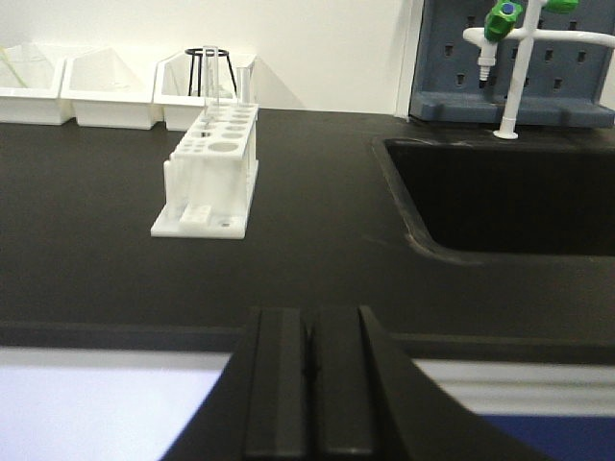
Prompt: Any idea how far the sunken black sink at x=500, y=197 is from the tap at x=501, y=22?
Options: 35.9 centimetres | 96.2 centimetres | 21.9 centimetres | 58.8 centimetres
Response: 35.9 centimetres

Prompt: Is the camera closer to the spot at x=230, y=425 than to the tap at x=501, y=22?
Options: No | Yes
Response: Yes

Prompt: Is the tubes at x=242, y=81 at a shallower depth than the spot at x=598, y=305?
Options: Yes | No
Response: No

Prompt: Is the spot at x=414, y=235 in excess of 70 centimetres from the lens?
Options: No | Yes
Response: No

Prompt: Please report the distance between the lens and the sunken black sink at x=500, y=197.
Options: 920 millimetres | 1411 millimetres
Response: 920 millimetres

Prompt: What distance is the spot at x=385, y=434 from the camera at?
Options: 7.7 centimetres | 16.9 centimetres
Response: 7.7 centimetres

